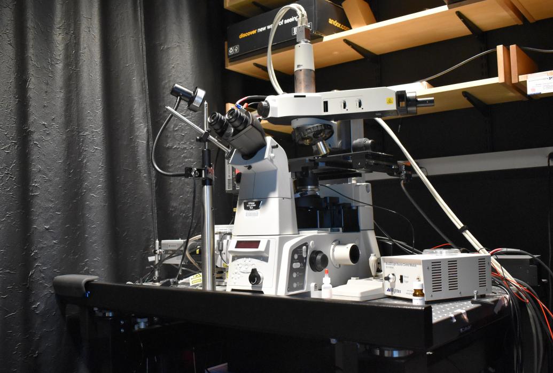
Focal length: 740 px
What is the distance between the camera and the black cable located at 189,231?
Approximately 6.4 ft
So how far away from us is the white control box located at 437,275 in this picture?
Approximately 5.7 ft
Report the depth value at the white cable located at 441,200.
Approximately 7.1 ft
